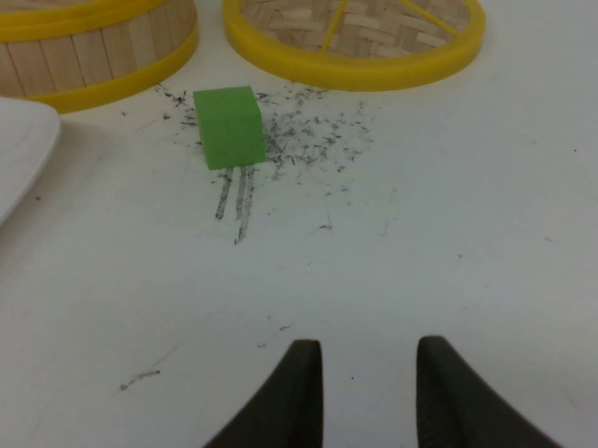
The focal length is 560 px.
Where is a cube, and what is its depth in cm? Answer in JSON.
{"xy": [227, 109], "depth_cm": 32.7}
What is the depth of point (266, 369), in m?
0.24
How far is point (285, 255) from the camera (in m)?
0.29
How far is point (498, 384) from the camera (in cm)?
24.3
